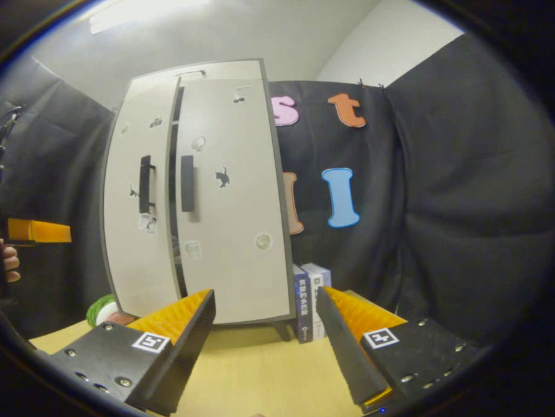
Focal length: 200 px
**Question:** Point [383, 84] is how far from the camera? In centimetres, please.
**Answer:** 101.9 cm

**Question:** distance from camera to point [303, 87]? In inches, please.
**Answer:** 38.3 in

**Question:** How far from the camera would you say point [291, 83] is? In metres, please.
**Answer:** 0.970 m

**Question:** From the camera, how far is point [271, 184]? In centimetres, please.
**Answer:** 47.5 cm

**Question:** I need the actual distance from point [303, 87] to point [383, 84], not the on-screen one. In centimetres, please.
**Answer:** 65.5 cm

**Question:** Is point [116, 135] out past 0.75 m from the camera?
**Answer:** no

